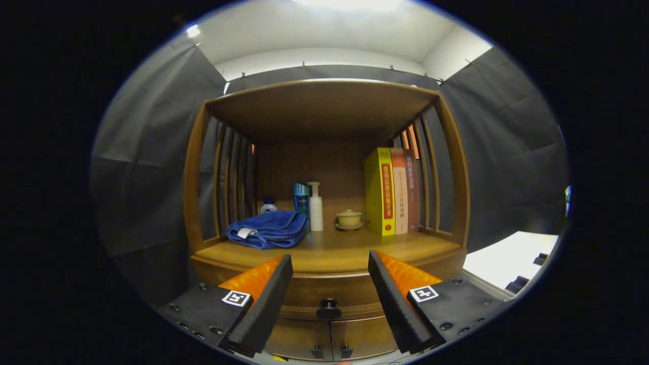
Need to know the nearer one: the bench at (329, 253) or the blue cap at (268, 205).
bench
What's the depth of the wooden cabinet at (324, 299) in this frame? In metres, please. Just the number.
0.229
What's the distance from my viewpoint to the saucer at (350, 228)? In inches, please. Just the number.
20.8
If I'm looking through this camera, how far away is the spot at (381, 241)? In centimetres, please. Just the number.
38.0
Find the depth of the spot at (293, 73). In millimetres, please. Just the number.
1053
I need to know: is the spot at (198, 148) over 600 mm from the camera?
nope
